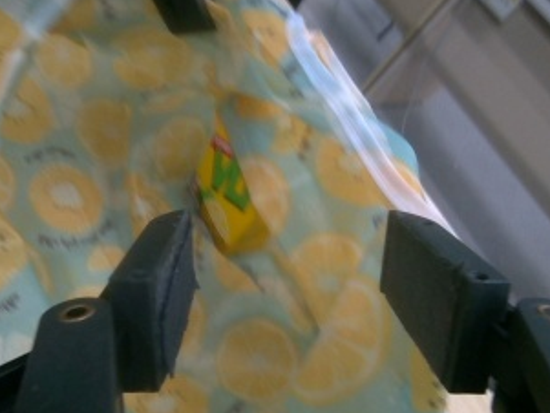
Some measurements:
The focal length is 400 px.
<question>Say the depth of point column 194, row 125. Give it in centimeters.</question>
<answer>27.6 cm</answer>
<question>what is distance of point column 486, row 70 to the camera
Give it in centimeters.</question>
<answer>142.5 cm</answer>
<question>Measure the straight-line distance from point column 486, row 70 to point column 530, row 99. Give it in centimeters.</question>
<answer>17.7 cm</answer>
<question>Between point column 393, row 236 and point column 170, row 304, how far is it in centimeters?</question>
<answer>5.6 cm</answer>
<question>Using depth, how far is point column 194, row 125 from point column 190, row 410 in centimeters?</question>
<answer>18.1 cm</answer>
